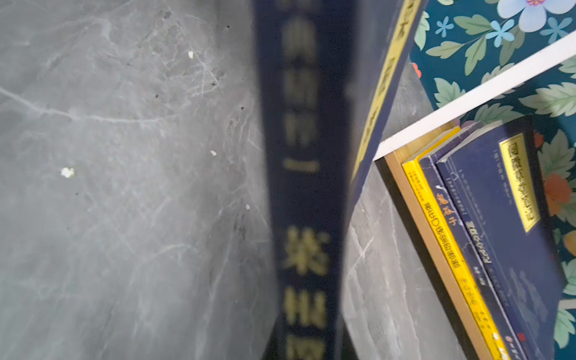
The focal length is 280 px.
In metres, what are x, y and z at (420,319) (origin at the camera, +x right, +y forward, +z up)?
(0.124, 0.267, -0.120)

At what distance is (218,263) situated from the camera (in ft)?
0.56

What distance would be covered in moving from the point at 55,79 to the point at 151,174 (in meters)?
0.06

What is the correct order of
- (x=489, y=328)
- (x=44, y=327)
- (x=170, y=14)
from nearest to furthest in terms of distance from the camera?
(x=44, y=327) → (x=170, y=14) → (x=489, y=328)

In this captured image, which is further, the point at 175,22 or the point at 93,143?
the point at 175,22

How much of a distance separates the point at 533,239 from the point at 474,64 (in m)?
0.29

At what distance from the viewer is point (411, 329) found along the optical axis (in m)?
0.26

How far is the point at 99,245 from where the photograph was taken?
13.9 cm

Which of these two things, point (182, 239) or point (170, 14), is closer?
point (182, 239)

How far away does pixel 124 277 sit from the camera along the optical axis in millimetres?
141

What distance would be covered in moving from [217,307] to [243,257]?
29mm

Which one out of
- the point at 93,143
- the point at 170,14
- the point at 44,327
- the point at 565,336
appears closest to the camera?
the point at 44,327

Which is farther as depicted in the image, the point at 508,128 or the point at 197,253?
the point at 508,128

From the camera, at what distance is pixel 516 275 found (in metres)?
0.25

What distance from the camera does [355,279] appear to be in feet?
0.76

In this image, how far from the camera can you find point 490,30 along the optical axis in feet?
1.34

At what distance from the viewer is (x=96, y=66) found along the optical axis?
0.16m

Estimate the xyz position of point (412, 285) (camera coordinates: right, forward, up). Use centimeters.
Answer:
(12.0, 27.5, -9.4)

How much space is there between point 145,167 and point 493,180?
290 mm

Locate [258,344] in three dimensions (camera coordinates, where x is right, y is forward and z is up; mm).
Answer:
(-16, 171, -87)

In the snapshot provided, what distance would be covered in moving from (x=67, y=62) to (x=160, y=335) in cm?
13.7

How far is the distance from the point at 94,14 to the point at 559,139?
55.1 centimetres

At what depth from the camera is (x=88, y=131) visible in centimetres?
14.8
